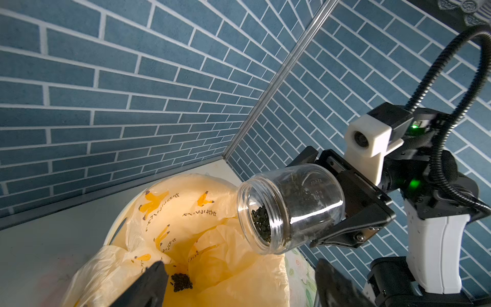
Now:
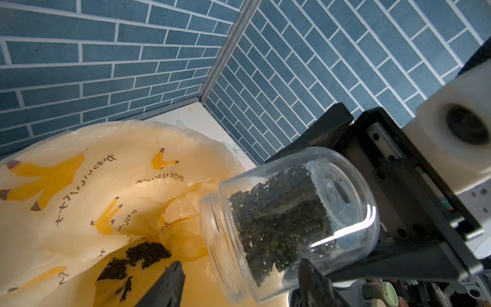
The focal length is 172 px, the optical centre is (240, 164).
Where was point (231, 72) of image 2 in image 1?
[251, 138]
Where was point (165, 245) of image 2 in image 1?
[190, 276]
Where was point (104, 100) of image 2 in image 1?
[160, 157]
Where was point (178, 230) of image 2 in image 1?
[205, 258]
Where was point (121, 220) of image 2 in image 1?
[165, 245]
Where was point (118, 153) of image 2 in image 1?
[181, 192]
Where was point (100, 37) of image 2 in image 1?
[171, 121]
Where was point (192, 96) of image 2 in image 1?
[218, 154]
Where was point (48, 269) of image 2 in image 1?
[144, 254]
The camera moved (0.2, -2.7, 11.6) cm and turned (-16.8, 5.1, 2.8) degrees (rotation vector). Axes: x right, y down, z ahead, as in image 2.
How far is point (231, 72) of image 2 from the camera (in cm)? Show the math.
In image 1: (251, 138)
Lens distortion: small, but non-square pixels can throw off triangulation
Depth by eye ≈ 72.4 cm
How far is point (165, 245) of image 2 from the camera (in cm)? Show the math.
In image 1: (190, 276)
Lens distortion: small, but non-square pixels can throw off triangulation
Depth by eye ≈ 37.1 cm
